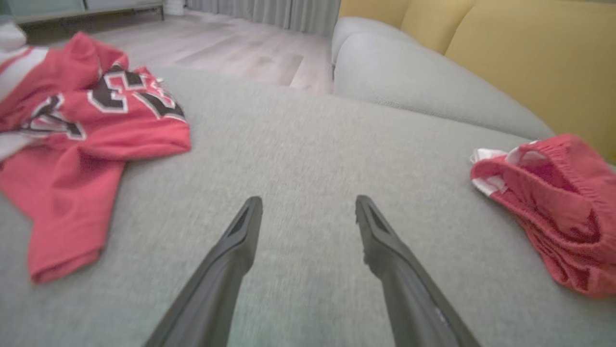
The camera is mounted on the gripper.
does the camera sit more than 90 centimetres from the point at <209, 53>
yes
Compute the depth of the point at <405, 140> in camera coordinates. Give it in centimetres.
27.2 centimetres
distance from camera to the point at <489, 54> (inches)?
39.1 inches
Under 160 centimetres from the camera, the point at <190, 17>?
no
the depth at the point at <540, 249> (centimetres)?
17.2 centimetres
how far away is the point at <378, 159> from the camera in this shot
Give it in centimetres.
23.0 centimetres
